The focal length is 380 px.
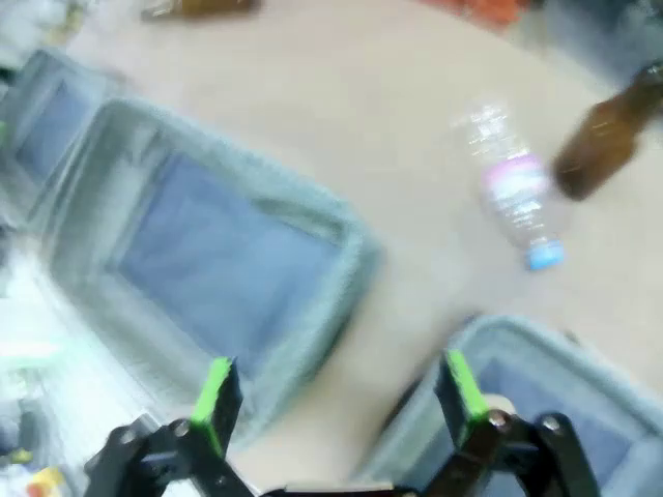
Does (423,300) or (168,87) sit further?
(168,87)

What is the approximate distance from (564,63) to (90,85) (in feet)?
5.585

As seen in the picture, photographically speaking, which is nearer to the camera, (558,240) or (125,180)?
(558,240)

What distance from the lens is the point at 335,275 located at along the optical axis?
0.249 meters

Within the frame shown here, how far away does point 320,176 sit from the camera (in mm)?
378

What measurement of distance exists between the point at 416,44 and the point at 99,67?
512 millimetres

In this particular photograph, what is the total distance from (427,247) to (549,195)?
141 millimetres

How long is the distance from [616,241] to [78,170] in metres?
0.561

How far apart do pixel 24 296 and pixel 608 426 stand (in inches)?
35.50

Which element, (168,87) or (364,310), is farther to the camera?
(168,87)

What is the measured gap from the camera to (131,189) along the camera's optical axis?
0.391 m

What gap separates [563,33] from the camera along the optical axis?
127.3cm

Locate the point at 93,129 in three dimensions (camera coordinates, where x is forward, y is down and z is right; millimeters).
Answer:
(309, -128, -241)

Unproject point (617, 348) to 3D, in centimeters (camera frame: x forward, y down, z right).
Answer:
(28.4, 9.1, 28.3)

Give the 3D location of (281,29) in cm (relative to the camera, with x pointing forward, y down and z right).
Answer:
(43.0, -30.1, -6.7)

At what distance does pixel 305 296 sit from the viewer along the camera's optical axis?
0.351 meters

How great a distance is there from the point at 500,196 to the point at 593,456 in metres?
0.271

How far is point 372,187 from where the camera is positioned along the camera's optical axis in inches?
14.40

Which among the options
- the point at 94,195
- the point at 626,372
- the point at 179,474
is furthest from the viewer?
the point at 94,195

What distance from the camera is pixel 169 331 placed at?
37.3 centimetres

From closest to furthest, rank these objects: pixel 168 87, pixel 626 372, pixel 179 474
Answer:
pixel 179 474
pixel 626 372
pixel 168 87

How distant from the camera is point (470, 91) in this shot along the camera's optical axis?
1.202ft

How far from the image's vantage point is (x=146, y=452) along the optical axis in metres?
0.084
